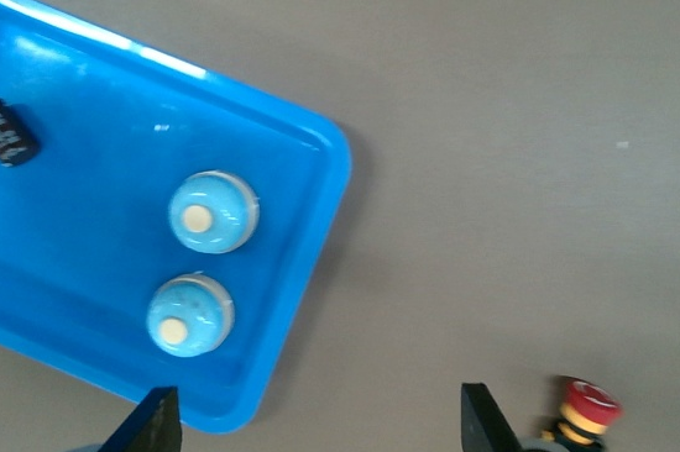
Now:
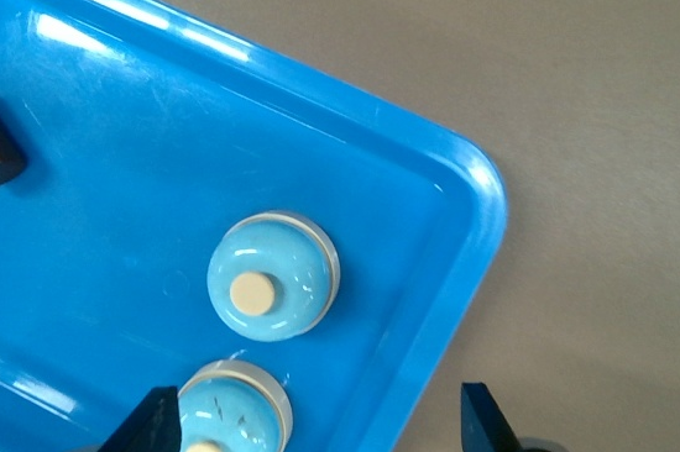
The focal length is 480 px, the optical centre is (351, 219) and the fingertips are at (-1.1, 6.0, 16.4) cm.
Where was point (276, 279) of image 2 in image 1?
[210, 210]
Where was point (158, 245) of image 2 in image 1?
[136, 196]
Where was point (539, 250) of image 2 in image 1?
[380, 185]
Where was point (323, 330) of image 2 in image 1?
[249, 249]
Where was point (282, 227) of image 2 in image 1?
[216, 179]
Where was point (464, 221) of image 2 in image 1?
[327, 168]
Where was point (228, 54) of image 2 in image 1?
[174, 70]
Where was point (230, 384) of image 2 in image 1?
[189, 285]
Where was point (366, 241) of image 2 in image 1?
[273, 187]
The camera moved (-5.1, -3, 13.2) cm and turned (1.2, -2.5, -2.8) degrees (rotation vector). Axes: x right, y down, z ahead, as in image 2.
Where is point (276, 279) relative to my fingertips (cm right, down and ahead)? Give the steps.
In image 1: (210, 210)
Lens distortion: small
Corrected for the turn = (210, 210) rotated by (-1.2, 2.5, 2.8) degrees = (233, 214)
Parallax in y = 214 - 279 = -65 px
Pixels from centre = 214 - 219 = -5 px
Depth = (focal length * move down - pixels from centre * move ahead) / parallax = (480 * (-3) - (-5) * 13.2) / (-65) = (-1440 - (-66)) / (-65) = -1374 / (-65) = 21.1 cm
Right of the camera = (x - centre x) * depth / focal length = (276 - 351) * 21.1 / 480 = -3.3 cm
Down from the camera = (y - centre y) * depth / focal length = (279 - 219) * 21.1 / 480 = 2.6 cm
Offset = (right, down, depth) - fingertips = (-3.3, 2.6, 21.1) - (-1.1, 6.0, 16.4) = (-2.2, -3.4, 4.7) cm
If I closed now, would that point be between the fingertips? no
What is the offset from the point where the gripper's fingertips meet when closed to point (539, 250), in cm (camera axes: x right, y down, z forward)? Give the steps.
In image 1: (380, 185)
Lens distortion: small
Corrected for the turn = (380, 185) rotated by (-1.2, 2.5, 2.8) degrees = (402, 197)
Parallax in x = 402 - 539 = -137 px
Pixels from centre = 402 - 351 = 51 px
Depth = (focal length * move right - pixels from centre * move ahead) / parallax = (480 * (-5.1) - 51 * 13.2) / (-137) = (-2448 - 673.2) / (-137) = -3121.2 / (-137) = 22.8 cm
Right of the camera = (x - centre x) * depth / focal length = (539 - 351) * 22.8 / 480 = 8.9 cm
Down from the camera = (y - centre y) * depth / focal length = (250 - 219) * 22.8 / 480 = 1.5 cm
Offset = (right, down, depth) - fingertips = (8.9, 1.5, 22.8) - (-1.1, 6.0, 16.4) = (10.0, -4.5, 6.4) cm
If I closed now, would that point be between the fingertips? no
